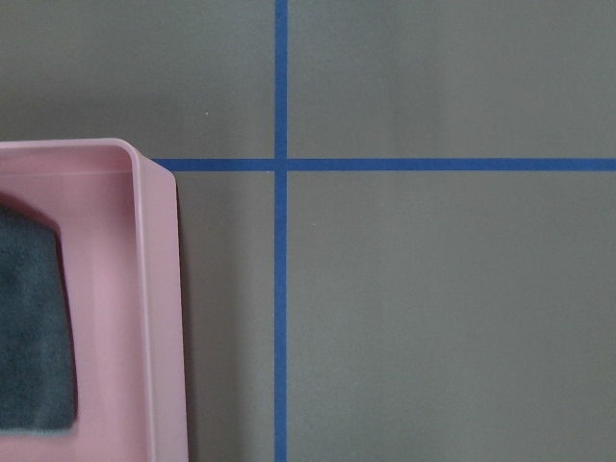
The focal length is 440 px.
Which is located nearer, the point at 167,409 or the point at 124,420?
the point at 167,409

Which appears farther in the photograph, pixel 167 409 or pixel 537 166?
pixel 537 166

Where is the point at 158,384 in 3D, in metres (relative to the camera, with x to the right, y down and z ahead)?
(-0.097, 0.100, 0.288)

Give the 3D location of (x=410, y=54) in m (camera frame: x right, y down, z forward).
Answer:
(0.082, -0.141, 0.358)

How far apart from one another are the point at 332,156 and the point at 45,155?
0.205 meters

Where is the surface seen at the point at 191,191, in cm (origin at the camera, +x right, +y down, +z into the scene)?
(-9.7, -3.2, 36.5)

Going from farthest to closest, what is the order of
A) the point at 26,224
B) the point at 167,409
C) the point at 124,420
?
the point at 124,420 > the point at 26,224 > the point at 167,409

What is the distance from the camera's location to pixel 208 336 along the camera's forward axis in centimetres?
37.2

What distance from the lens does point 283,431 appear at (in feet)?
1.231

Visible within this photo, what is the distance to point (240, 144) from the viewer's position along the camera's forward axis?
1.191 feet

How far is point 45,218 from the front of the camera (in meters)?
0.367

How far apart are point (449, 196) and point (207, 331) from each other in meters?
0.229

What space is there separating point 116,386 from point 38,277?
0.359 feet

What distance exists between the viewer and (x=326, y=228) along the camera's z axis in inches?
14.41

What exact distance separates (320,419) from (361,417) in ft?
0.114

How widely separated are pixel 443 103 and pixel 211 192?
20.2 centimetres

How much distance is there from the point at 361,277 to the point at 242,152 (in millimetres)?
142

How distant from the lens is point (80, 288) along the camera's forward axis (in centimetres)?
37.1

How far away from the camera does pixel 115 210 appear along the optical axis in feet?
1.200

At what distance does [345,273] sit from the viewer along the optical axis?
1.207 ft

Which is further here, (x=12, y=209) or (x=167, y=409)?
(x=12, y=209)

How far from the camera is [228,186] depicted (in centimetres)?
36.5

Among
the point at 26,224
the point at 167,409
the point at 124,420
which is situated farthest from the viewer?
the point at 124,420
